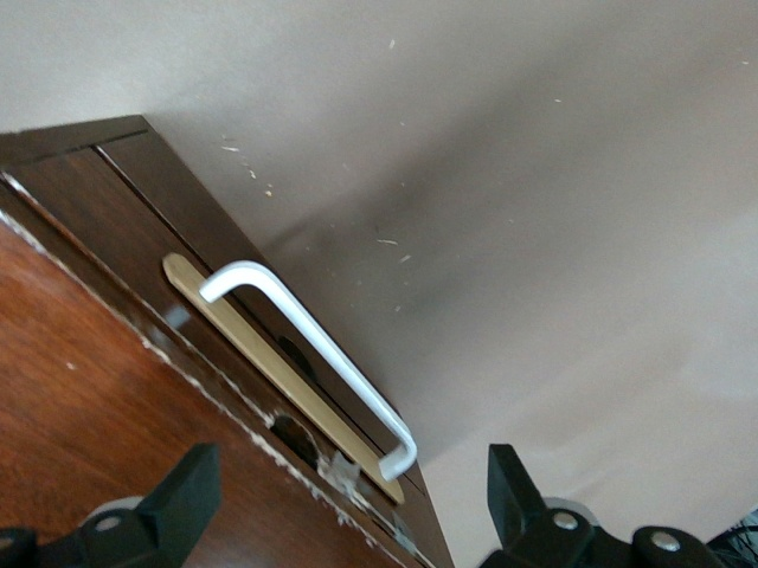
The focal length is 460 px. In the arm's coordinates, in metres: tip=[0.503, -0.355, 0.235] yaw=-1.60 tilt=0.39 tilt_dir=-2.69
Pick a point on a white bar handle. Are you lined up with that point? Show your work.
White bar handle: at (322, 340)
Spot straight below the gripper: (332, 342)
Error right in the picture ≈ -0.004 m
Error up in the picture ≈ 0.002 m
Picture right, in the arm's axes = (cos(yaw), sin(yaw)) = (cos(-1.60), sin(-1.60)) = (-0.029, -1.000)
Picture up, in the arm's axes = (-sin(yaw), cos(yaw)) = (1.000, -0.029)
Move = error right × picture right + error up × picture up = -0.004 × (-0.029, -1.000) + 0.002 × (1.000, -0.029) = (0.002, 0.004) m
New position = tip + move = (0.503, -0.355) + (0.002, 0.004) = (0.505, -0.351) m
Distance to move = √(0.002² + 0.004²) = 0.004 m
Lined up (within 0.02 m)? 0.004 < 0.02, so yes
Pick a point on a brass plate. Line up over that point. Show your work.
Brass plate: at (255, 343)
Spot straight below the gripper: (332, 342)
Error right in the picture ≈ -0.039 m
Error up in the picture ≈ 0.001 m
Picture right, in the arm's axes = (cos(yaw), sin(yaw)) = (cos(-1.60), sin(-1.60)) = (-0.029, -1.000)
Picture up, in the arm's axes = (-sin(yaw), cos(yaw)) = (1.000, -0.029)
Move = error right × picture right + error up × picture up = -0.039 × (-0.029, -1.000) + 0.001 × (1.000, -0.029) = (0.002, 0.039) m
New position = tip + move = (0.503, -0.355) + (0.002, 0.039) = (0.505, -0.316) m
Distance to move = √(0.002² + 0.039²) = 0.039 m
Lined up to begin with (within 0.02 m)? 0.039 ≥ 0.02, so no
